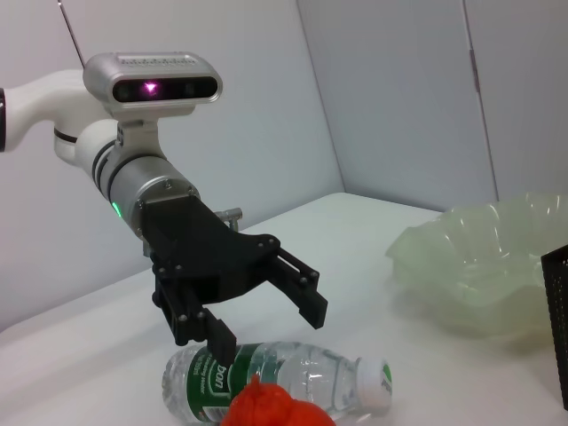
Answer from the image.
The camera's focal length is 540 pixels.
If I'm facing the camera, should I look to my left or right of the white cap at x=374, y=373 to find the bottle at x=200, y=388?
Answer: right
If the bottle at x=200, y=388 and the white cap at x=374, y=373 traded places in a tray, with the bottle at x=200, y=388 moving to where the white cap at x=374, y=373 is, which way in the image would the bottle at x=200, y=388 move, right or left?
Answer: right
